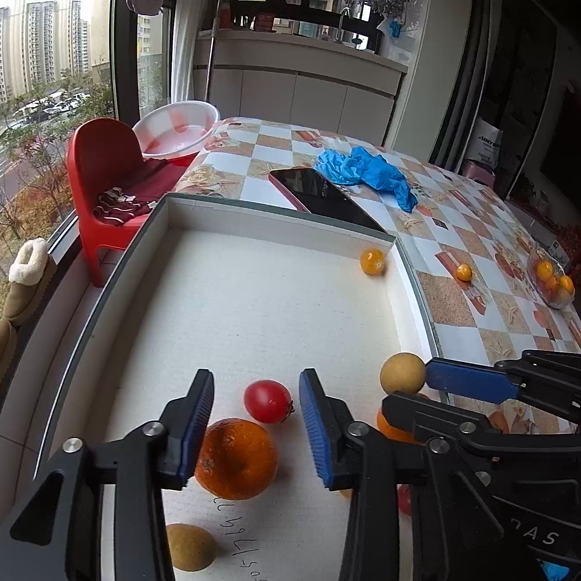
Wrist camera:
1. Cutting a strip off one side of this photo to lose the small yellow fruit at (404, 370) but keep the red tomato at (267, 400), which side should I cut, left or right?
right
2. Which side of the small yellow fruit at (404, 370), left or right from the camera's view, is nearer to the red tomato at (267, 400) for a hand to reach in?
left
